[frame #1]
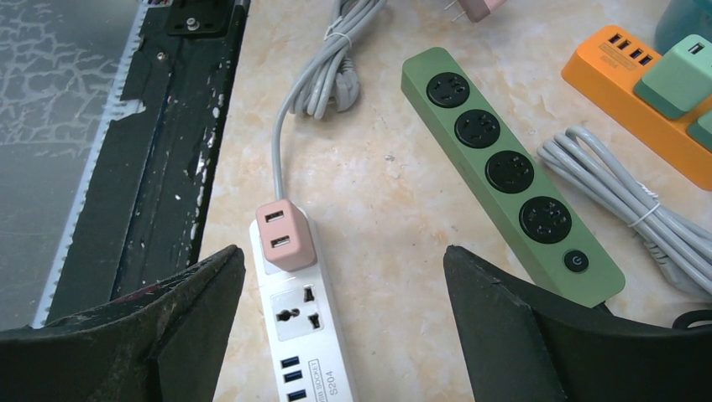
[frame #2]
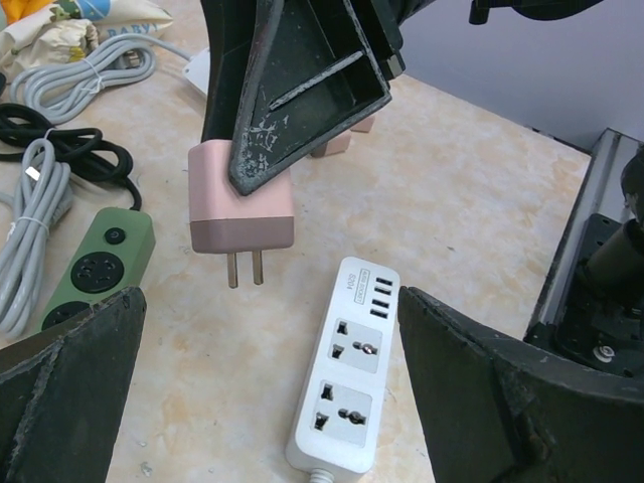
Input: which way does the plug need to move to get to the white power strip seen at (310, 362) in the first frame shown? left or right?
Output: Left.
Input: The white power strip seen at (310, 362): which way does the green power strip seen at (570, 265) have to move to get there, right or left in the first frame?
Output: Left.
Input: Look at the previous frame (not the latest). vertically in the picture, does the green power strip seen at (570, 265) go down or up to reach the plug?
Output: Up.
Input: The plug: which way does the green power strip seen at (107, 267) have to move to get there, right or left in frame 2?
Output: Right.
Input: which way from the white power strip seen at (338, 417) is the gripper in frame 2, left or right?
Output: Left.
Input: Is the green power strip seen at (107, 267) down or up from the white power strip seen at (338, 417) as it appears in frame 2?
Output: Up.
